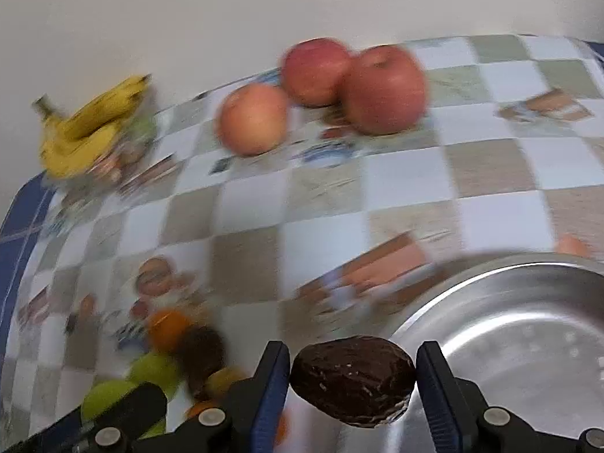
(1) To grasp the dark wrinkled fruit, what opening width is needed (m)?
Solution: 0.042m
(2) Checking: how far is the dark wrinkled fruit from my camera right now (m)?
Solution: 0.109m
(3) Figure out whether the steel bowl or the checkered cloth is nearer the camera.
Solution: the steel bowl
